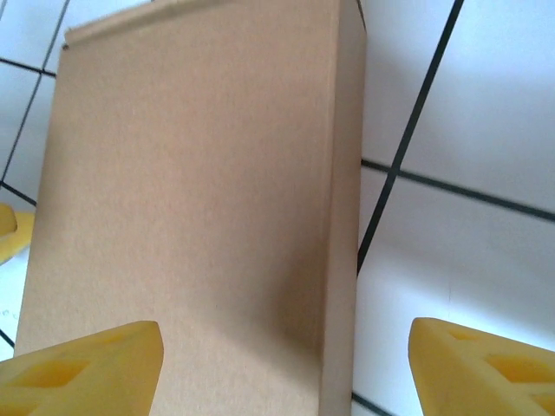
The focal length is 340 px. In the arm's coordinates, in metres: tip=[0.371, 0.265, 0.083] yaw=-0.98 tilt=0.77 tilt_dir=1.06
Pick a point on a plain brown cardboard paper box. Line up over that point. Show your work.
Plain brown cardboard paper box: pixel (197, 210)
Going straight down, the gripper lands at: (308, 329)
Gap right in the picture ≈ -0.045 m
Gap up in the picture ≈ 0.043 m
Picture right, in the arm's axes = (cos(yaw), sin(yaw)) = (cos(-0.98), sin(-0.98)) = (0.557, -0.830)
Picture up, in the arm's axes = (-sin(yaw), cos(yaw)) = (0.830, 0.557)
Move = gap right · picture right + gap up · picture up = -0.045 · (0.557, -0.830) + 0.043 · (0.830, 0.557) = (0.011, 0.061) m
Target = tip + move = (0.371, 0.265) + (0.011, 0.061) = (0.382, 0.326) m
Distance to move = √(0.011² + 0.061²) = 0.062 m
Lined up before the move (within 0.02 m)? 0.062 ≥ 0.02, so no
